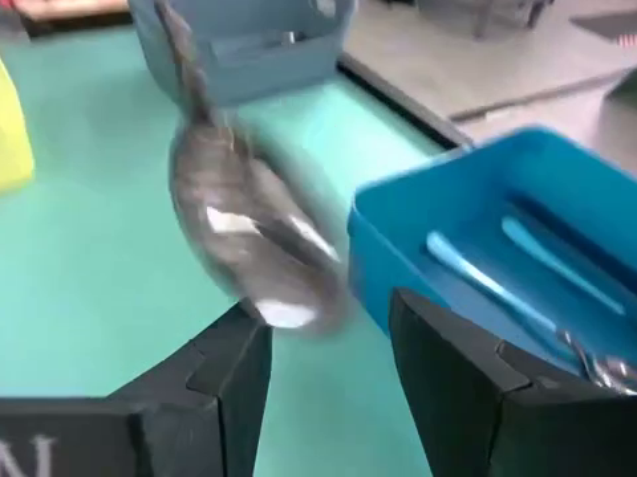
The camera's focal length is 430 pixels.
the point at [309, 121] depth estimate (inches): 16.2
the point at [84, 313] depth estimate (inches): 9.5
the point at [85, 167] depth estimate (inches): 12.9
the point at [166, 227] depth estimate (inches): 11.7
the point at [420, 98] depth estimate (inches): 87.7
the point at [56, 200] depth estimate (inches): 11.8
